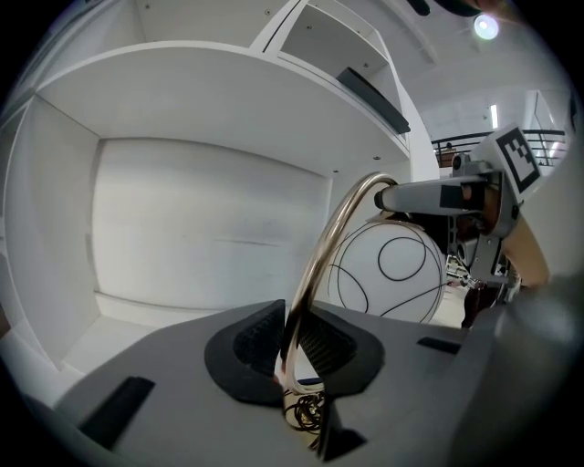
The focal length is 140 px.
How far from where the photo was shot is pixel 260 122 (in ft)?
0.64

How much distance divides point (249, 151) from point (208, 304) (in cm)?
41.2

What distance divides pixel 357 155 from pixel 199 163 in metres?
0.35

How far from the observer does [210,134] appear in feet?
0.75

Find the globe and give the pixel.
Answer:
[388, 271]

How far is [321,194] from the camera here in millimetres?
411

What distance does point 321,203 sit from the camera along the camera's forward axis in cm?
41.4

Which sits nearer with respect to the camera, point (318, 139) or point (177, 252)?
point (318, 139)

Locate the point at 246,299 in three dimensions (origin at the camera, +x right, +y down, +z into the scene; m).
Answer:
(-0.127, 0.186, 0.352)

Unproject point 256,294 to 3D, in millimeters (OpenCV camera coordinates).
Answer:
(-100, 173, 362)

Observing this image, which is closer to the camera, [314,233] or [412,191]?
[412,191]

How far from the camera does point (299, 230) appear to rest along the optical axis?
0.40 metres

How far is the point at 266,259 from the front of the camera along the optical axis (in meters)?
0.37

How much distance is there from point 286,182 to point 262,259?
0.719ft

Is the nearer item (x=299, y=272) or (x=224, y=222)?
(x=224, y=222)

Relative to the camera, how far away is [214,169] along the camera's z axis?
28.7 cm

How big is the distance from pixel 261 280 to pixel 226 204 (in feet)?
0.72

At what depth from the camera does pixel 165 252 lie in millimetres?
258
